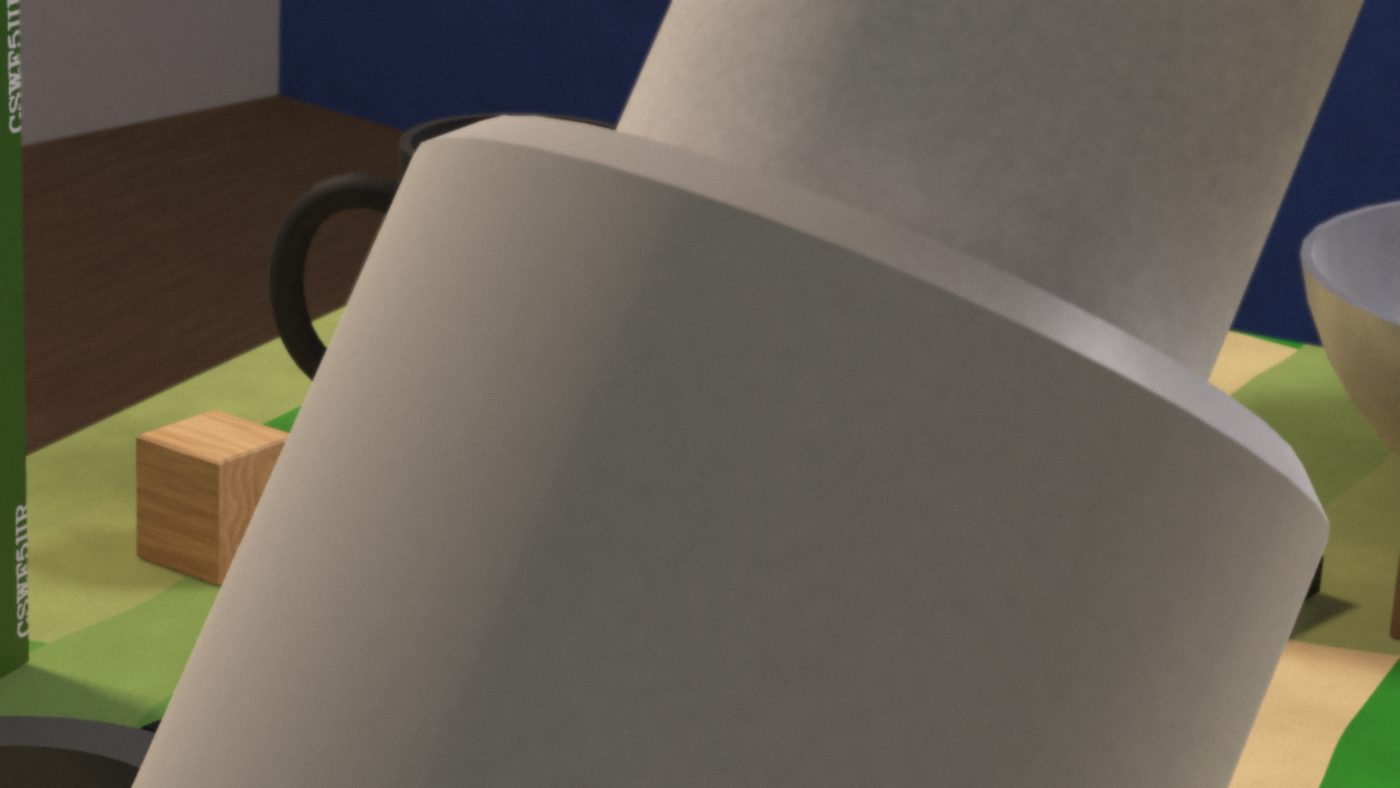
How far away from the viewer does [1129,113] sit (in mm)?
216

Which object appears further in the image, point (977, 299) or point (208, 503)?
point (208, 503)

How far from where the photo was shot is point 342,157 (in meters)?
4.700

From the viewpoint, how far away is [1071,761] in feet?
0.671

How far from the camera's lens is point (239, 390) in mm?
1043

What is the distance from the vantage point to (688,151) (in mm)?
208

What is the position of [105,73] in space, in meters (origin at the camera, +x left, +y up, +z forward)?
(0.816, 0.440, 4.756)

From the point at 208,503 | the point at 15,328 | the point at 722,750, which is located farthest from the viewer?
the point at 208,503

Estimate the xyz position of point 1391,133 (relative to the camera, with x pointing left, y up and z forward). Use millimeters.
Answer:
(-758, 286, 3803)

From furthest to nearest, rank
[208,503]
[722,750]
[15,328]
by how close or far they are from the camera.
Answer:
1. [208,503]
2. [15,328]
3. [722,750]

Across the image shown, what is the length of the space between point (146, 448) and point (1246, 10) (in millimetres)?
703

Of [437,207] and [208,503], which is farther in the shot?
[208,503]

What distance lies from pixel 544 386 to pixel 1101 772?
40 millimetres

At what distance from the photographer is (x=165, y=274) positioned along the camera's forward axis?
415.7cm

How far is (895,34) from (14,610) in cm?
64.7

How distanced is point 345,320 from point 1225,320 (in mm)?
58

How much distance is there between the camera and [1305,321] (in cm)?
392.9

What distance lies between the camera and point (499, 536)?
20.2cm

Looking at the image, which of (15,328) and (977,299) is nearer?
(977,299)

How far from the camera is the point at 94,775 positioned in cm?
74.3

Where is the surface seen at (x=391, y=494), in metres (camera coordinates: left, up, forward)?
(0.018, -0.006, 0.208)

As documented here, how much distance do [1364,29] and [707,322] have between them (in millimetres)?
3690
